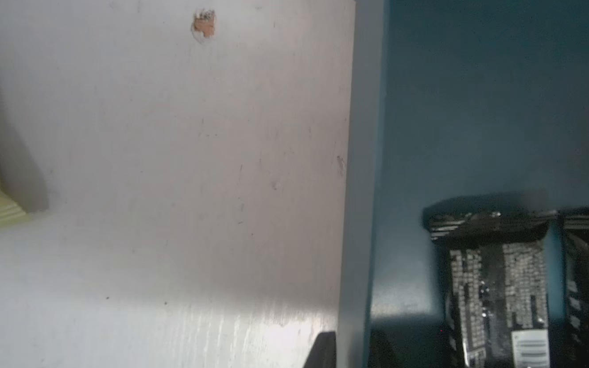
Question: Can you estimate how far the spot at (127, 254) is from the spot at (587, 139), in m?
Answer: 0.207

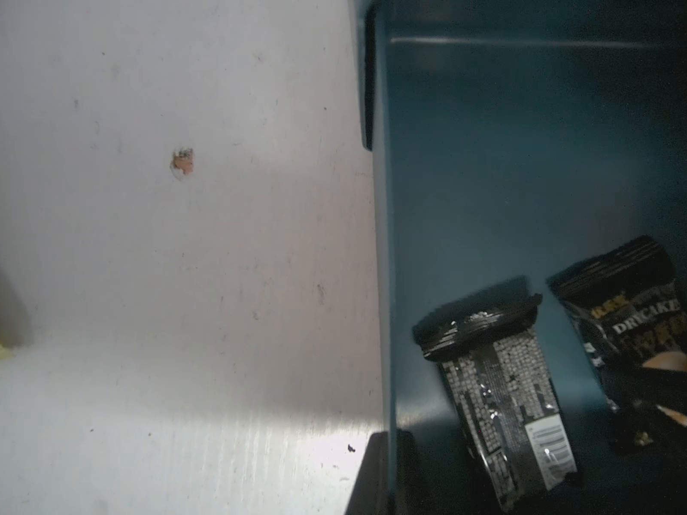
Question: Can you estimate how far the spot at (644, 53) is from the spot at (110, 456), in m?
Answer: 0.291

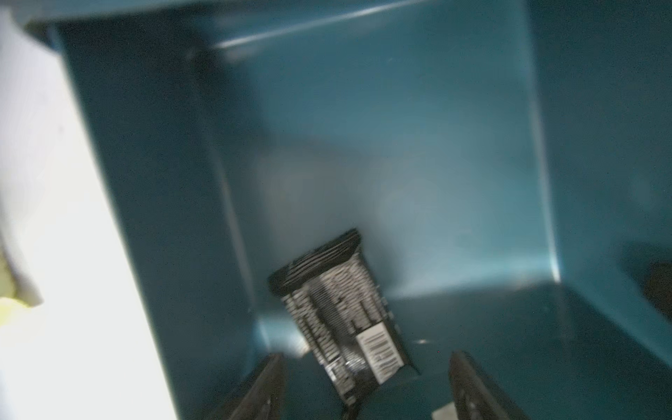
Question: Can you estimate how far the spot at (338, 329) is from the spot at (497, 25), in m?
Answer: 0.193

